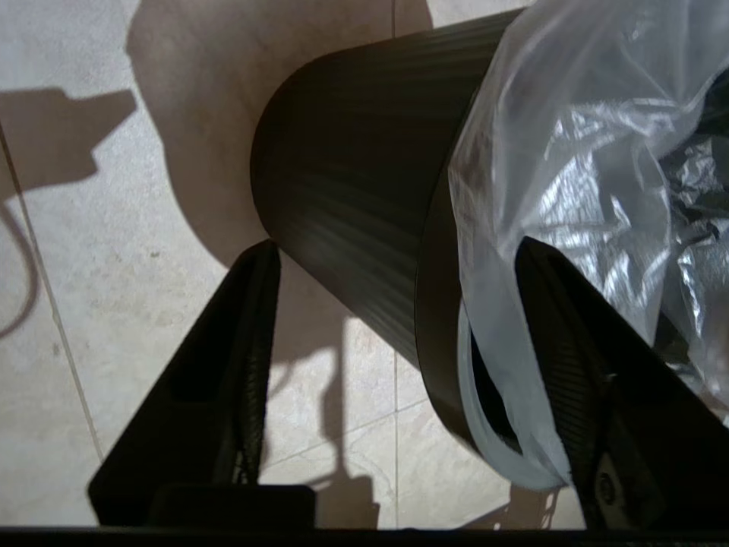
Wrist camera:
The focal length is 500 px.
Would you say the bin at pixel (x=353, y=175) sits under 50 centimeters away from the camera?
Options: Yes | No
Yes
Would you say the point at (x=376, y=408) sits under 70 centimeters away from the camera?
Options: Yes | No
Yes
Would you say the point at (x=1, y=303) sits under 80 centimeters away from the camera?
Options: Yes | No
Yes
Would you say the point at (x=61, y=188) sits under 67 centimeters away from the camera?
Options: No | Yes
Yes
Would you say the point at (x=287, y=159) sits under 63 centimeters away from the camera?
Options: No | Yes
Yes
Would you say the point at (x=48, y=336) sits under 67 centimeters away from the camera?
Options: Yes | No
Yes
